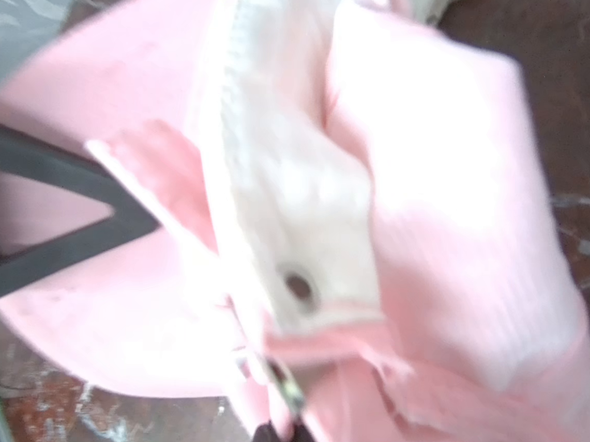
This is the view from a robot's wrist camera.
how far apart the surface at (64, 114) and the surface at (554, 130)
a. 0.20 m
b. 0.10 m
a
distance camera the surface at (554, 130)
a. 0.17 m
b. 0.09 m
a
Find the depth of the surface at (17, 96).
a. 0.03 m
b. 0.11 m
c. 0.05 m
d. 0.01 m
b
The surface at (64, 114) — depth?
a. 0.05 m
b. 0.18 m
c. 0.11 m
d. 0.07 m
c
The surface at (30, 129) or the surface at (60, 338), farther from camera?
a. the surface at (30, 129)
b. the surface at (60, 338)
b
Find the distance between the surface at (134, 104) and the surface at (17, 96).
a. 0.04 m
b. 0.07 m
a
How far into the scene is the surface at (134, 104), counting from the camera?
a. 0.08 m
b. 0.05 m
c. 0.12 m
c
